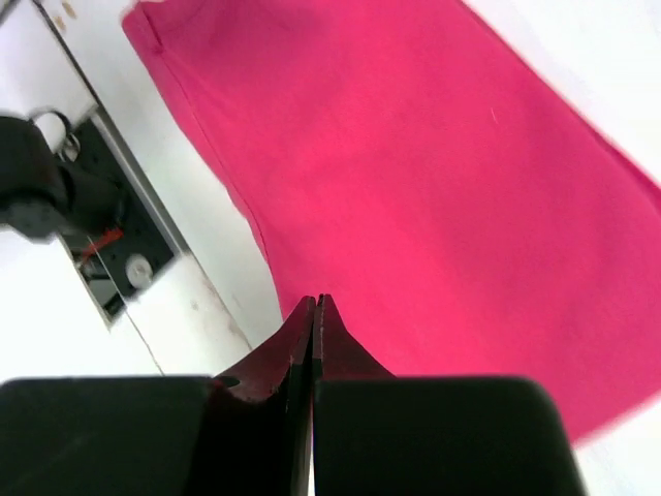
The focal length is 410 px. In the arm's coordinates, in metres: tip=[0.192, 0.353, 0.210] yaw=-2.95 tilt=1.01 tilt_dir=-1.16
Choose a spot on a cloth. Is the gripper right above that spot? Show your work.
Cloth: pixel (411, 180)
Spot straight below the gripper: (402, 297)
Error right in the picture ≈ 0.011 m
Error up in the picture ≈ 0.088 m
Picture right, in the arm's axes = (cos(yaw), sin(yaw)) = (cos(-2.95), sin(-2.95)) = (-0.982, -0.190)
Picture up, in the arm's axes = (-sin(yaw), cos(yaw)) = (0.190, -0.982)
Move = error right × picture right + error up × picture up = 0.011 × (-0.982, -0.190) + 0.088 × (0.190, -0.982) = (0.006, -0.089) m
Target = tip + move = (0.192, 0.353) + (0.006, -0.089) = (0.198, 0.264) m
Distance to move = √(0.006² + (-0.089)²) = 0.089 m
Lined up (within 0.02 m)? 0.089 ≥ 0.02, so no
